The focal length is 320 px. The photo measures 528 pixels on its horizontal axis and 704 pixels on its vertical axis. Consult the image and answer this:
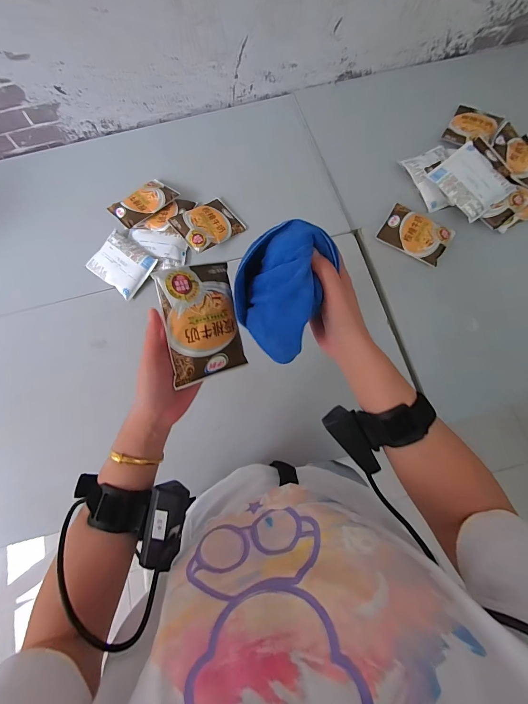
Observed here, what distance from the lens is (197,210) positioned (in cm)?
59.3

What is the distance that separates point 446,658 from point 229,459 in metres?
0.411

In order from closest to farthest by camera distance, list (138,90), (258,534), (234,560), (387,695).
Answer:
(387,695) < (234,560) < (258,534) < (138,90)

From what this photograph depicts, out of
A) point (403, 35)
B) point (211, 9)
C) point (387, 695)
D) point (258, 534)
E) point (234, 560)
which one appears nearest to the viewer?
point (387, 695)

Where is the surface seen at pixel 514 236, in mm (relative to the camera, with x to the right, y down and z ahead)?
(1010, -496, 1347)

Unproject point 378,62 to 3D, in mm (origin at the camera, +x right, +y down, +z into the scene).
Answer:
(277, -712, 705)

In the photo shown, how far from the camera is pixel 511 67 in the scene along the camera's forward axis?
3.444 ft

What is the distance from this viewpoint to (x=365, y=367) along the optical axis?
337 mm

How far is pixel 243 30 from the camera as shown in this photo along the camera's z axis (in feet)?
1.776

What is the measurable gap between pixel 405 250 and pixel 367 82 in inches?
18.84

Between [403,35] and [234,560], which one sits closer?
[234,560]

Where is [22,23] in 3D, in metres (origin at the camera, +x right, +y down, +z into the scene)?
(-0.407, -0.554, 0.415)

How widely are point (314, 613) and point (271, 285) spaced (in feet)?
0.820

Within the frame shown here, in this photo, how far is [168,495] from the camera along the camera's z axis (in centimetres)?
32.5

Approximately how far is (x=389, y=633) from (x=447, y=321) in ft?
5.053

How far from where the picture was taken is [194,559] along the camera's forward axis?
0.297 m

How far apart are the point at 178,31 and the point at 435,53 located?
2.101ft

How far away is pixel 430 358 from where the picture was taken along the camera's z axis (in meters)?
1.611

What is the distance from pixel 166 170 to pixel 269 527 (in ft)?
3.219

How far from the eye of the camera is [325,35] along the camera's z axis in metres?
0.598

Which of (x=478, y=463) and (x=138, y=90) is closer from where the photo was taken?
(x=478, y=463)

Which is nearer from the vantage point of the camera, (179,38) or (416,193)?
(179,38)

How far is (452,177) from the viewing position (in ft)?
2.045
